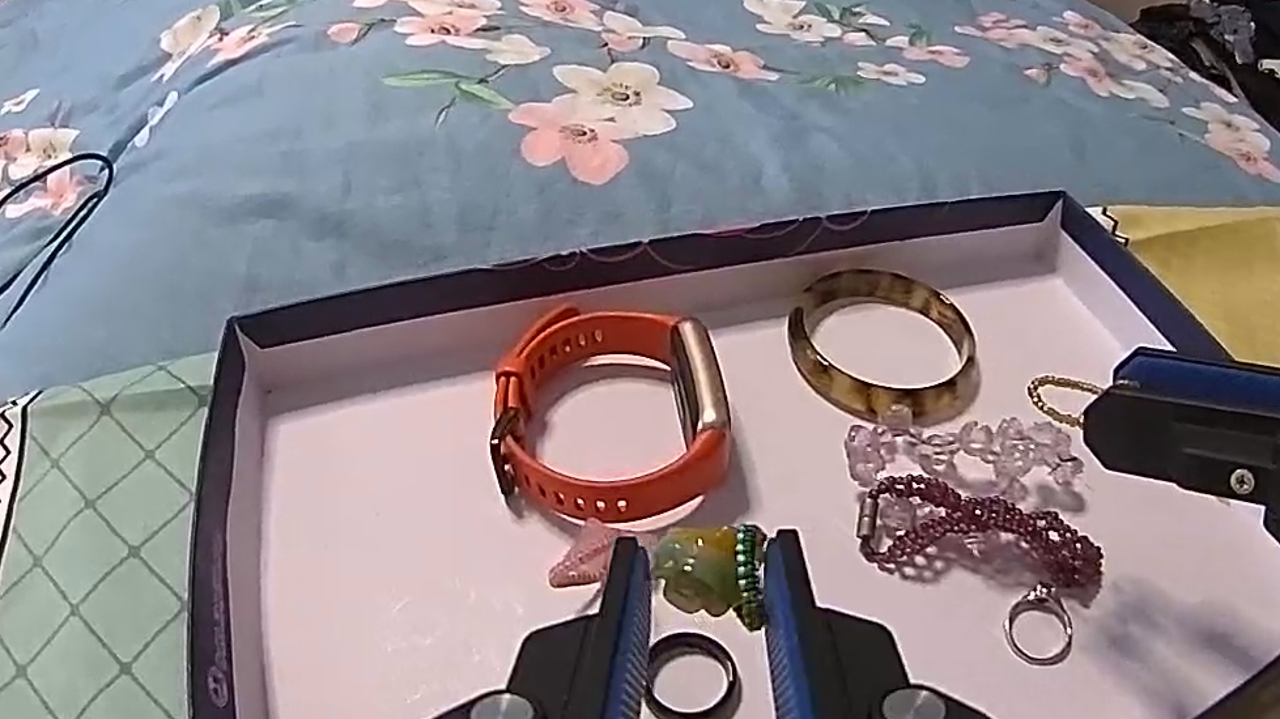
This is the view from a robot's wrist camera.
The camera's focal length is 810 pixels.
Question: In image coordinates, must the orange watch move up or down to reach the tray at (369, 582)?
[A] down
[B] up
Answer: [A] down

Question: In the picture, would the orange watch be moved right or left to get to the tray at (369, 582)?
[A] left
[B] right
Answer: [A] left

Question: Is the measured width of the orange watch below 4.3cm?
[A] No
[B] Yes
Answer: [A] No

